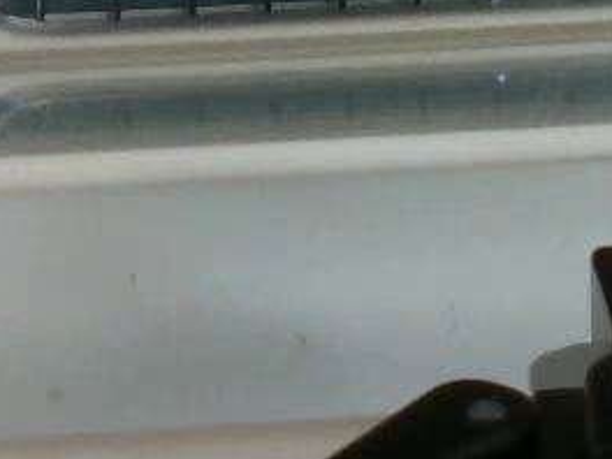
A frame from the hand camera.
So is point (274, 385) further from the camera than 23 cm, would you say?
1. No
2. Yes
2
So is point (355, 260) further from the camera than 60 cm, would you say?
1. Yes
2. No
2
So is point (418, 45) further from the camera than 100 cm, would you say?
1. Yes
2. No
2
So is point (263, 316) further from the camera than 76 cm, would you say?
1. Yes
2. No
2
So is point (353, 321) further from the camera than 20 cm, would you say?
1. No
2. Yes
2
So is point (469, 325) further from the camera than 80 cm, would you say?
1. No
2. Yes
1
